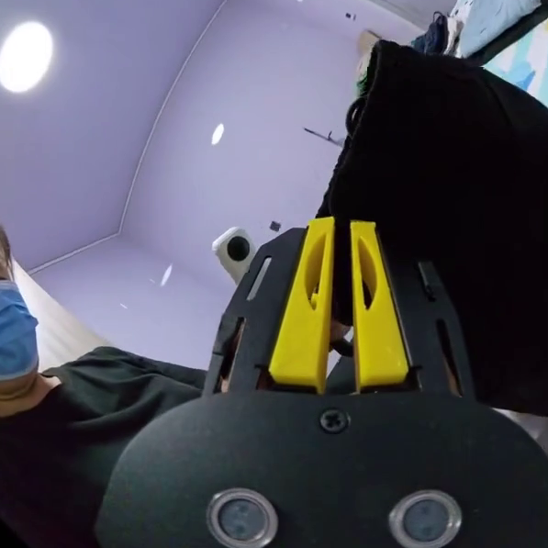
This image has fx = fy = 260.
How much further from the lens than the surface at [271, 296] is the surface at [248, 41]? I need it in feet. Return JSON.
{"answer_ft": 5.6}
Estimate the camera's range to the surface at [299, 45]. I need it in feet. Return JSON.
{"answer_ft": 5.7}
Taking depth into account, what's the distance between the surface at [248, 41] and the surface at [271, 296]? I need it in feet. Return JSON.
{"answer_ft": 8.8}
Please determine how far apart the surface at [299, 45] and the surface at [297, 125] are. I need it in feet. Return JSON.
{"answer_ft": 2.6}
